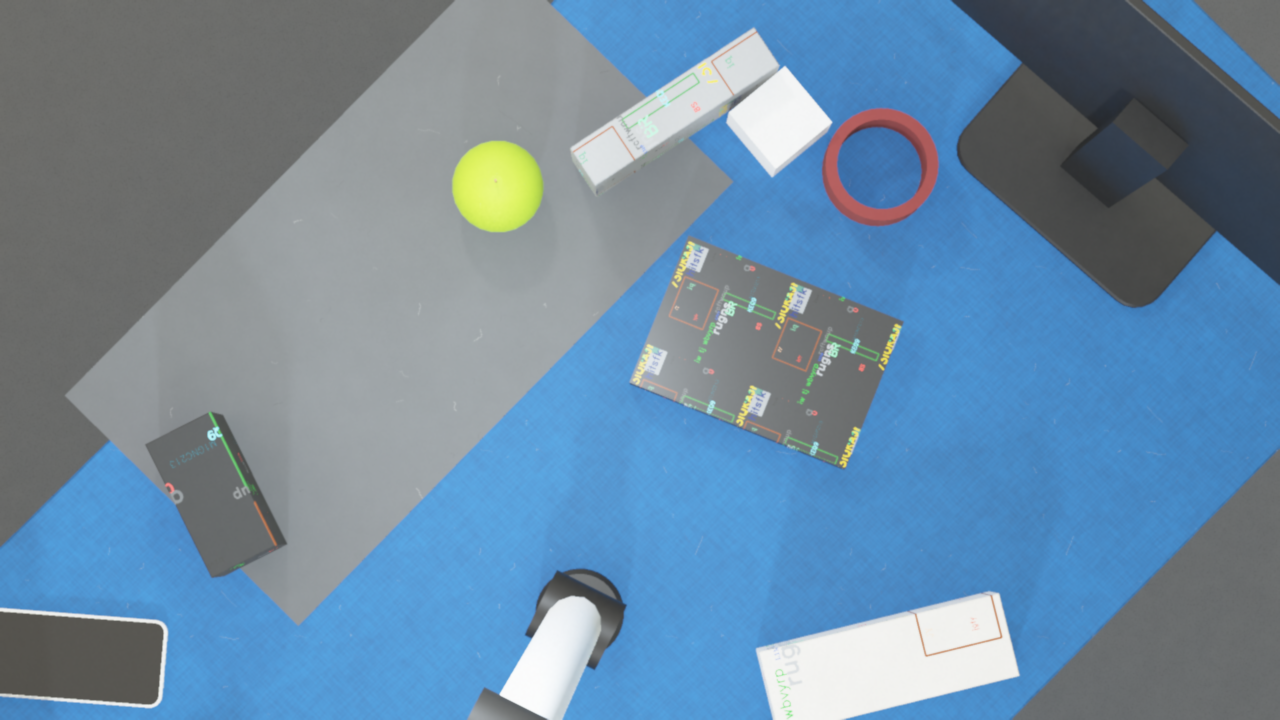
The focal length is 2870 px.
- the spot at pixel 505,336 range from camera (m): 2.45
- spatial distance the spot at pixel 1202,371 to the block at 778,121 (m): 0.42
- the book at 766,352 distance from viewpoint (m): 2.42
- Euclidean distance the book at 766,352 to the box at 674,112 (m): 0.22
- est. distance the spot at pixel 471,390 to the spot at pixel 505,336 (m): 0.05
